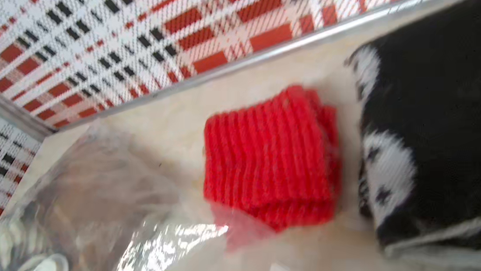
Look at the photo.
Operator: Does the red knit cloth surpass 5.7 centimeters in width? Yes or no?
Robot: yes
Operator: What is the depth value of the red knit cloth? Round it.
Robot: 24 centimeters
